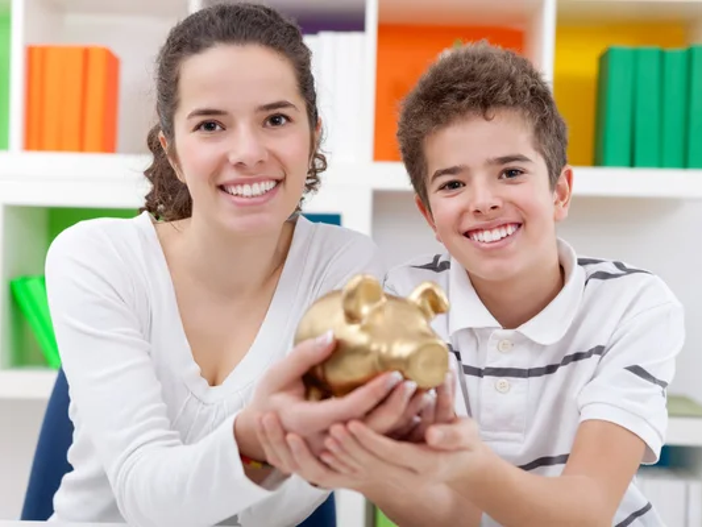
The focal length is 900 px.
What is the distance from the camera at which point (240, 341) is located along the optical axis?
122 cm

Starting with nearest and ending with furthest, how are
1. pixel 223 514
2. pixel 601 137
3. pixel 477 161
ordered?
pixel 223 514 → pixel 477 161 → pixel 601 137

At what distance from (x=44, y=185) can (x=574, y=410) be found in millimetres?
1373

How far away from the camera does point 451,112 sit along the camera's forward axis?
45.6 inches

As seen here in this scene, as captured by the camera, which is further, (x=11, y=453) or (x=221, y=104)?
(x=11, y=453)

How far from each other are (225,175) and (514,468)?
49 centimetres

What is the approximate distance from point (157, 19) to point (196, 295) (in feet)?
4.18

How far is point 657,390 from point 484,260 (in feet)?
0.86

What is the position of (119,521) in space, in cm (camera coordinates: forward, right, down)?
(121, -31, 35)

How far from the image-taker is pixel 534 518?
0.95 m

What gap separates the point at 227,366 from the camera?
120 centimetres

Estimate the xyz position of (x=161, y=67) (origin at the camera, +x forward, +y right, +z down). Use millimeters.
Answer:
(1234, -261, -269)

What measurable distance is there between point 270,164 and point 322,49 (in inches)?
38.2

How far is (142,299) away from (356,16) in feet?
4.00

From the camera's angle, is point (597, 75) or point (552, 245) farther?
point (597, 75)

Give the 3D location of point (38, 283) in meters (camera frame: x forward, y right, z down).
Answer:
(2.08, -0.72, 0.05)

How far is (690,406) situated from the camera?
210 centimetres

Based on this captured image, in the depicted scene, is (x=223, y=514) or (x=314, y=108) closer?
(x=223, y=514)

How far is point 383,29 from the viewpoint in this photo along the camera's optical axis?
2219 mm

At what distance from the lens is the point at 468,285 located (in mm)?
1222

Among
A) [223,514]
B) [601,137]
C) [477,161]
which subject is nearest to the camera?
[223,514]

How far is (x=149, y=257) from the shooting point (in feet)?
4.00

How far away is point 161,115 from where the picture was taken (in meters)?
1.23
